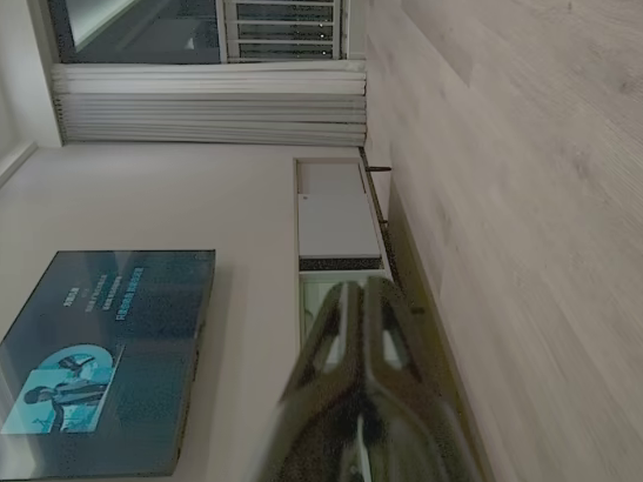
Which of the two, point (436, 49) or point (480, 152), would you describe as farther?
point (436, 49)

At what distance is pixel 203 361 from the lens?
2.349m

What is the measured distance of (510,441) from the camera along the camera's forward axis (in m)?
1.461

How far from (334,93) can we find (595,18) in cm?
333.1

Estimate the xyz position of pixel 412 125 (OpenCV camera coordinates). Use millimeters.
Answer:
(408, -516, 2579)

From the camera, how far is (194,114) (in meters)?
4.312

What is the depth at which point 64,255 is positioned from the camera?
9.636 feet

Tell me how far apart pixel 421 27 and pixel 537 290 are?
4.755 ft

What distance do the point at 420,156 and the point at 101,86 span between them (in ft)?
9.177

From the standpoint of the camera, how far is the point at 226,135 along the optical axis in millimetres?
4365

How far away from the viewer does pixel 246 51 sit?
14.945ft

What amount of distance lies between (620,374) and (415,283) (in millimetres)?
1697

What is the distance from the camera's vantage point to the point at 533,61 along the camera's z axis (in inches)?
47.33

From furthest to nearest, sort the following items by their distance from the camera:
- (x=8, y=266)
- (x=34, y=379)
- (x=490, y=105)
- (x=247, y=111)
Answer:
(x=247, y=111), (x=8, y=266), (x=34, y=379), (x=490, y=105)

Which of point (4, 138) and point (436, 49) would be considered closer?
point (436, 49)

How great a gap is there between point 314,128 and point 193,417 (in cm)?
261.8

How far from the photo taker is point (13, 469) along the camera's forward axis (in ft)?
6.199

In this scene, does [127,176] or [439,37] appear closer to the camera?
[439,37]

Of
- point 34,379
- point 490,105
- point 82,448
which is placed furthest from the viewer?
point 34,379

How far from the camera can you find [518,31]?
1280mm

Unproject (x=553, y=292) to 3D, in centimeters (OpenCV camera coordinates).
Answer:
(46.6, 10.4, 116.0)

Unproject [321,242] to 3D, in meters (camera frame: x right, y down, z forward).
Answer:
(0.004, 0.009, 2.351)

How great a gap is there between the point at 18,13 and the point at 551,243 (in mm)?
4266
